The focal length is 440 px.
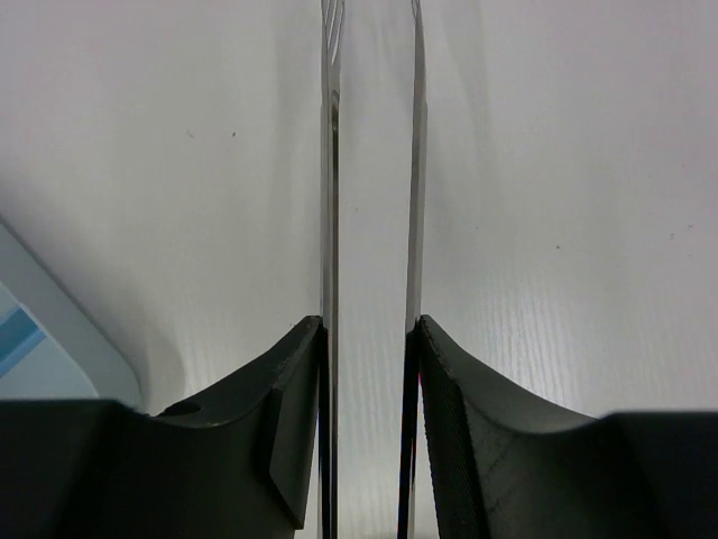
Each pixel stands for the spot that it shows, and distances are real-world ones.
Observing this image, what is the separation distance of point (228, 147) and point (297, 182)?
4.5cm

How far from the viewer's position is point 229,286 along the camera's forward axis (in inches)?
9.59

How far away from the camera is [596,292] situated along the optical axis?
238mm

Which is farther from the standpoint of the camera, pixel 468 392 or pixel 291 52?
pixel 291 52

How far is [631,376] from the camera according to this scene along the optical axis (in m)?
0.236

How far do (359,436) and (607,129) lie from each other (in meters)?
0.218

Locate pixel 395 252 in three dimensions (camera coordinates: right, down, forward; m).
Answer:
(0.017, -0.010, 0.242)

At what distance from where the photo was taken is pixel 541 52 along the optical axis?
0.804 feet

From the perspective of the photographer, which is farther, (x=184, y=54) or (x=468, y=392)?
(x=184, y=54)

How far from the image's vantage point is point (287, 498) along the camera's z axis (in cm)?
9.0

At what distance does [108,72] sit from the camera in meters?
0.251

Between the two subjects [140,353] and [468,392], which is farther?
[140,353]

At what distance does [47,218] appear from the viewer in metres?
0.248

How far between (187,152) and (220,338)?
107 millimetres

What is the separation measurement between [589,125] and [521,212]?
6.3 centimetres

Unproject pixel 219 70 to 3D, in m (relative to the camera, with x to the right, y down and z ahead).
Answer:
(-0.083, -0.114, 0.249)

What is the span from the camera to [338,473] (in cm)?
23.8

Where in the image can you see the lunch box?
(45, 348)
